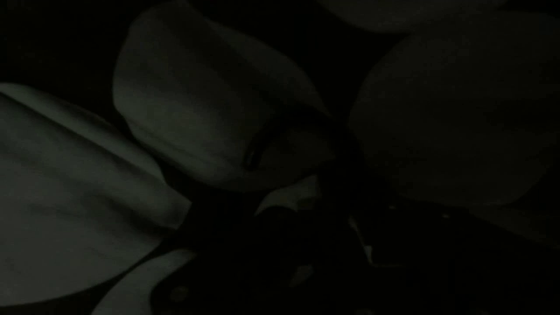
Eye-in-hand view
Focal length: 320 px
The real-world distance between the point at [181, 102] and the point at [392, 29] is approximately 8 centimeters.
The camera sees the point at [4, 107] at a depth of 12 centimeters.
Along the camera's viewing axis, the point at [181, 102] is 12 centimeters out.
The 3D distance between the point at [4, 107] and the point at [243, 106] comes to 9 centimeters.
